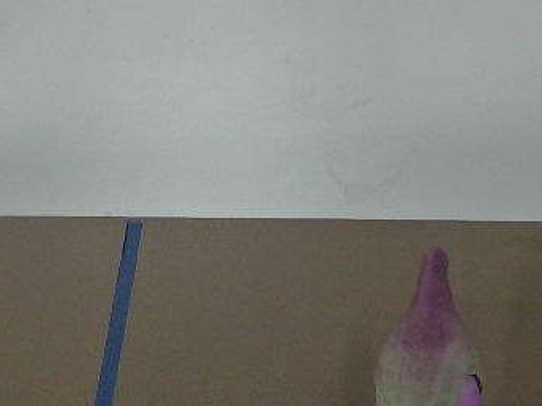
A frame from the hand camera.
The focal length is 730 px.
### Find the distance between the spot at (x=503, y=326) and the spot at (x=291, y=359).
1: 19.9 centimetres 2: 9.3 centimetres 3: 13.6 centimetres 4: 29.1 centimetres
2

### Find the distance between the spot at (x=323, y=127) and the spot at (x=356, y=3).
1: 16.7 centimetres 2: 2.5 centimetres 3: 8.9 centimetres 4: 4.7 centimetres
3

### Find the distance between the spot at (x=361, y=108) and the spot at (x=432, y=326).
1: 37.2 centimetres 2: 24.7 centimetres 3: 55.8 centimetres 4: 83.8 centimetres
2

### Which has the larger distance to the camera, the spot at (x=503, y=326) or the spot at (x=356, y=3)?
1: the spot at (x=503, y=326) 2: the spot at (x=356, y=3)
2

